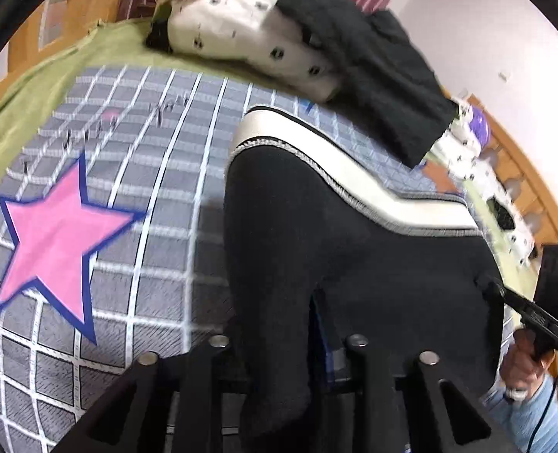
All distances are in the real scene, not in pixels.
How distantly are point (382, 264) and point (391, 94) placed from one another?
1.327ft

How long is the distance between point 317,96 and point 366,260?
1.439ft

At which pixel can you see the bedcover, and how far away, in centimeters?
(136,152), 21.5 centimeters

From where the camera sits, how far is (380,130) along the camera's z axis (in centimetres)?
45.2

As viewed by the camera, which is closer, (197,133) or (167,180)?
(167,180)

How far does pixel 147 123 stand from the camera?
0.244 m

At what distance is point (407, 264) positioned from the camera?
0.182 metres

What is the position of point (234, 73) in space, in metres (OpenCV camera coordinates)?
(-0.095, -0.323, 0.419)

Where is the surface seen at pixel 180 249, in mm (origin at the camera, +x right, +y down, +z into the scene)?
(-80, 18, 182)

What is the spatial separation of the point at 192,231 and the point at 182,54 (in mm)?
471

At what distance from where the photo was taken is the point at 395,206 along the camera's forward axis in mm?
202

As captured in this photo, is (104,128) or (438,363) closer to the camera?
(438,363)

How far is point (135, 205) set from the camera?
7.28 inches

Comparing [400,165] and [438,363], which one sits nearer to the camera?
[438,363]

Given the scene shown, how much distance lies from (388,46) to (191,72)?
40.8cm

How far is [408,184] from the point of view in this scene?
1.400 ft

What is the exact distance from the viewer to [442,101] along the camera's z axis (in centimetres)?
42.9

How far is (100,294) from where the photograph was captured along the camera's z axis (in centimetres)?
13.3

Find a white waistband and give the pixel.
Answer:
(358, 190)

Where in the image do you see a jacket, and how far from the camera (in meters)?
(371, 56), 0.344 meters
